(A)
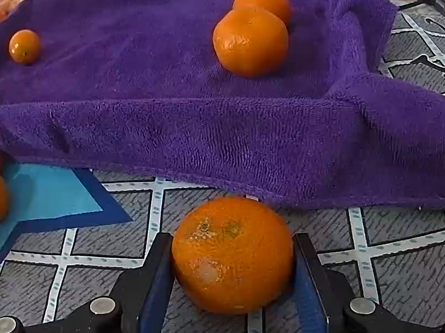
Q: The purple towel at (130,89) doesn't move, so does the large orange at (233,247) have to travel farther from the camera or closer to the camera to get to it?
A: farther
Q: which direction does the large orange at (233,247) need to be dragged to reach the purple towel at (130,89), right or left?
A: left
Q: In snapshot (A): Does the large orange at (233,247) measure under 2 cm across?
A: Nope
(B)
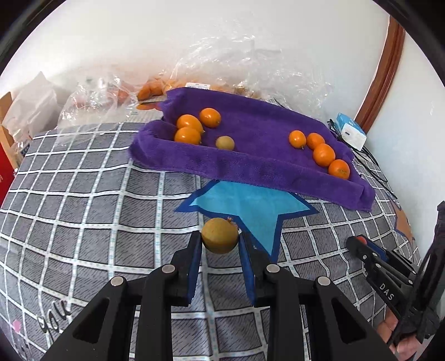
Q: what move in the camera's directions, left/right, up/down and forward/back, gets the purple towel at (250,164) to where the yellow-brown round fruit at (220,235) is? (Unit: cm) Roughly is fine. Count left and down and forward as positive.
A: (+3, +6, -8)
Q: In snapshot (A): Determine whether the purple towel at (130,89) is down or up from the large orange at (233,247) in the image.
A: up
